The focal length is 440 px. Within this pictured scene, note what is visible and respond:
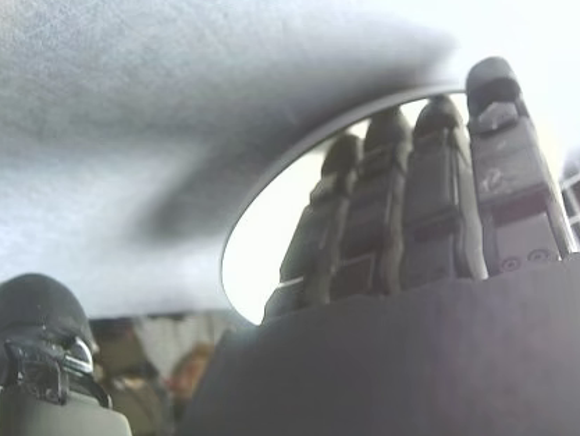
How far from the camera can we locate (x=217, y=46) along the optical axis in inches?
4.25

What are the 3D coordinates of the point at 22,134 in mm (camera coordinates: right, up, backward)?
(-72, 23, -118)

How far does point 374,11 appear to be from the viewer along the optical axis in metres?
0.113

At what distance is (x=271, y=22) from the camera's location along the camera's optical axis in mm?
106

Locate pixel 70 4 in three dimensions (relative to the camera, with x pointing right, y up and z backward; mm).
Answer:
(-42, 41, -82)

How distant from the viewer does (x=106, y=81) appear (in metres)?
0.107

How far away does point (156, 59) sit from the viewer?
0.106 m

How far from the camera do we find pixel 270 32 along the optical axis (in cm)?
10.9

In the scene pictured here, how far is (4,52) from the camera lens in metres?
0.089

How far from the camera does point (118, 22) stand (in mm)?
90

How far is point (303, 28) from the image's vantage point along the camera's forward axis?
0.111 meters
